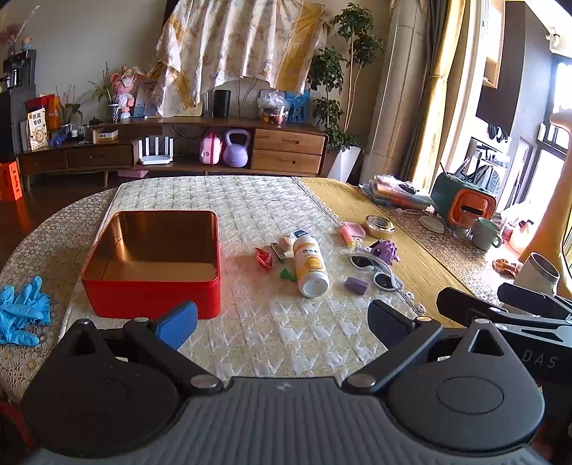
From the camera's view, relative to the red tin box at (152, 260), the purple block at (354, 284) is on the right.
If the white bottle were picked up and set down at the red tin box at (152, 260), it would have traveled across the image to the left.
